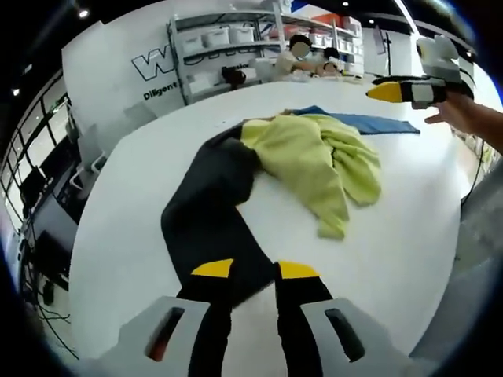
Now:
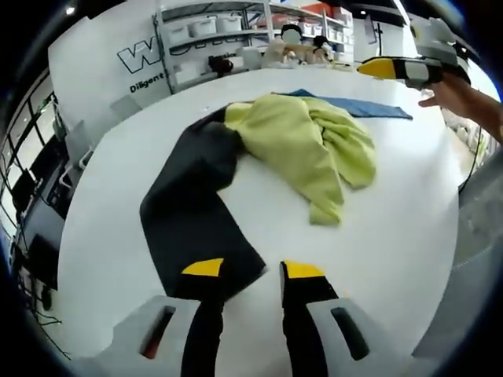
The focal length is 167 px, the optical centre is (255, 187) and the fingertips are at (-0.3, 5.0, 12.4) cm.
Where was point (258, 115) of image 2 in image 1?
[274, 136]
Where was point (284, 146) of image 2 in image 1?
[297, 167]
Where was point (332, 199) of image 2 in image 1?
[338, 216]
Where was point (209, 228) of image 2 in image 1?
[228, 239]
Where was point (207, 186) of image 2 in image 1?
[226, 201]
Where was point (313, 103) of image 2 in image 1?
[325, 122]
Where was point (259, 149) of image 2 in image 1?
[275, 168]
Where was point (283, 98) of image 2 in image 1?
[297, 120]
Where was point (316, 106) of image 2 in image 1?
[328, 126]
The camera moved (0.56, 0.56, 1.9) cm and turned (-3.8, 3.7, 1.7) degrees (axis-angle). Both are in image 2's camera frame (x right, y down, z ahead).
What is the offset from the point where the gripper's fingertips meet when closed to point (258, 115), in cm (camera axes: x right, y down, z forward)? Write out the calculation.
Match in image 1: (274, 136)
Lens distortion: small
Corrected for the turn = (274, 136) rotated by (3.8, -3.7, -1.7) degrees = (262, 124)
Shift in y = 124 − 115 = 9 px, too small to triangulate
Depth ≈ 19.4 cm
Right of the camera ≈ 0.4 cm
Down from the camera ≈ -9.1 cm
From the fingertips = (right, down, depth) − fingertips = (0.4, -9.1, 19.4) − (-0.3, 5.0, 12.4) = (0.7, -14.1, 7.0) cm
If I closed now, would that point be between the fingertips? no
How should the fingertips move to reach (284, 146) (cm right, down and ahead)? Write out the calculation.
Match in image 1: (297, 167)
Lens distortion: small
Corrected for the turn = (297, 167) rotated by (3.8, -3.7, -1.7) degrees = (285, 155)
Shift in y = 155 − 146 = 9 px, too small to triangulate
Depth ≈ 16.3 cm
Right of the camera ≈ 2.9 cm
Down from the camera ≈ -4.2 cm
From the fingertips = (right, down, depth) − fingertips = (2.9, -4.2, 16.3) − (-0.3, 5.0, 12.4) = (3.2, -9.2, 3.9) cm
If I closed now, would that point be between the fingertips? no
